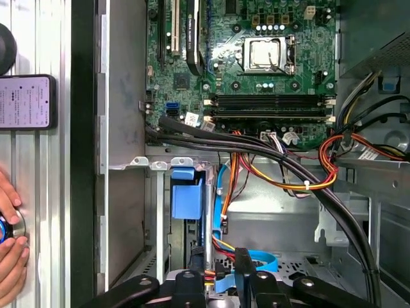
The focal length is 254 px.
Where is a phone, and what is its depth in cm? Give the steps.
Position in the image: (25, 101)
Edges: (28, 74), (28, 130)
Size in the image = 130 - 74 = 56 px
Actual size ≈ 8.0 cm
Depth = focal length * actual size / size in the image = 254 * 8.0 / 56 = 36.3 cm
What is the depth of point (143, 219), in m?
0.350
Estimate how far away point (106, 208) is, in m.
0.194
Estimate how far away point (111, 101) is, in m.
0.254
